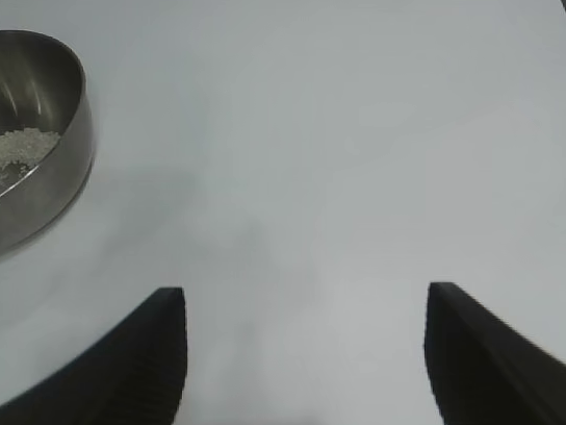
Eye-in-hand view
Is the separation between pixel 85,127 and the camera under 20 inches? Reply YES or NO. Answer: YES.
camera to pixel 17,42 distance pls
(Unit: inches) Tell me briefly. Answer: Looks like 18.0 inches.
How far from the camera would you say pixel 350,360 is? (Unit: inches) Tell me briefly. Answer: Pixel 350,360 sits about 12.6 inches away.
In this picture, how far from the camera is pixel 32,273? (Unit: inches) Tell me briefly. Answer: Maybe 15.0 inches.
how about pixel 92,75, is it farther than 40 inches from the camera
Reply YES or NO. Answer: NO.
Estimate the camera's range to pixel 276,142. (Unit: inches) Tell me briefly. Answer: Looks like 17.4 inches.
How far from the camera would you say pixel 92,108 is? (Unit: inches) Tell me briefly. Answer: I'd say 19.1 inches.
